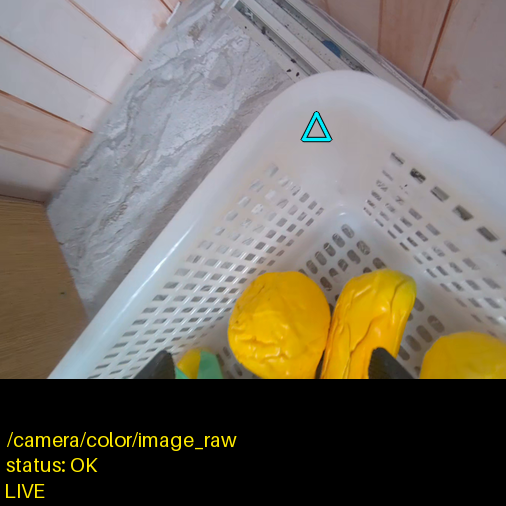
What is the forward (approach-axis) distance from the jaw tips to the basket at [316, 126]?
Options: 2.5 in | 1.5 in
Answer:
2.5 in
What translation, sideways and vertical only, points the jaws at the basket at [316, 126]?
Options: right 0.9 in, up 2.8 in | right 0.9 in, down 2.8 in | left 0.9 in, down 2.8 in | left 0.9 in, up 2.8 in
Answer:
right 0.9 in, up 2.8 in
